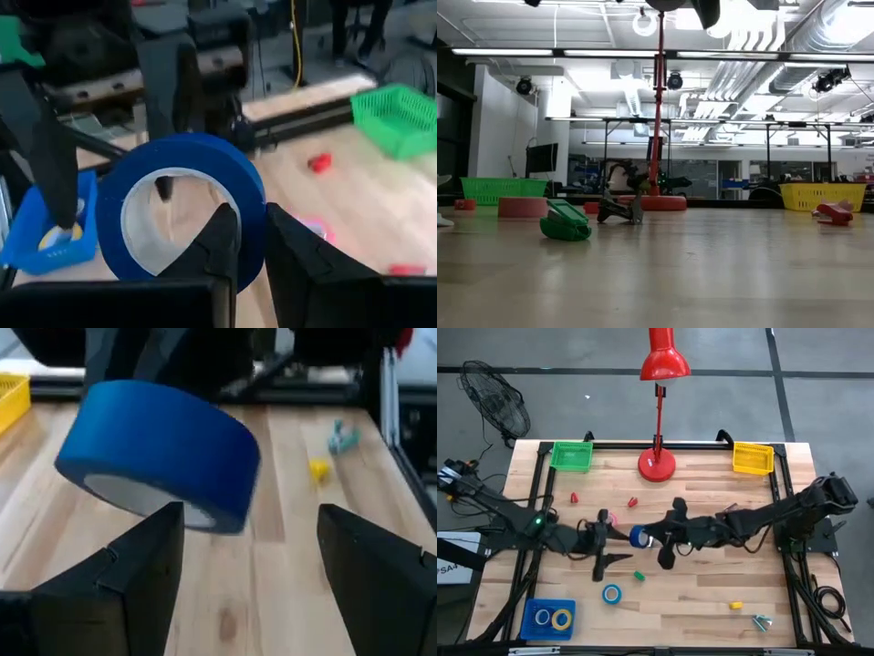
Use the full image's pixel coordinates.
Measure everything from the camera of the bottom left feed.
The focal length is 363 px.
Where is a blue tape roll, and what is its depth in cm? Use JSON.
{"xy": [160, 455], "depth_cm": 9.3}
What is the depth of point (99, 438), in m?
0.095
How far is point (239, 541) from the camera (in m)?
0.430
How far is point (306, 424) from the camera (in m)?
0.628
